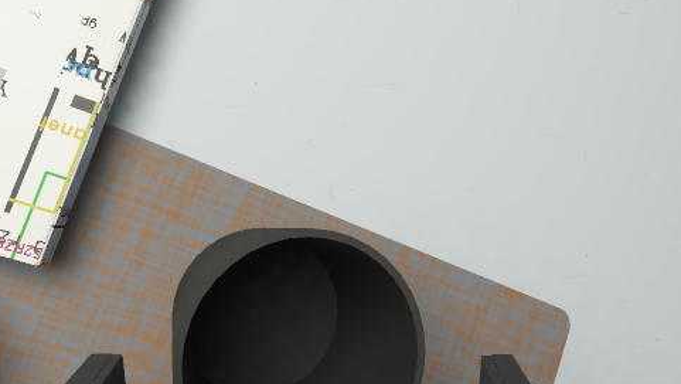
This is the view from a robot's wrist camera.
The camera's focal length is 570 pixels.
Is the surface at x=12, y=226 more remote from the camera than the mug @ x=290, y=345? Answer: No.
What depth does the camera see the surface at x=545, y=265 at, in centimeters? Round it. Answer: 35 cm.
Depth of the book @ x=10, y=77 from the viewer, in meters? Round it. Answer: 0.25 m.
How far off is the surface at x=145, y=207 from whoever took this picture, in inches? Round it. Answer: 11 in.
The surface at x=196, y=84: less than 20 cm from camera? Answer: No.
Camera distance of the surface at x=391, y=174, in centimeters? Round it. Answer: 33 cm.
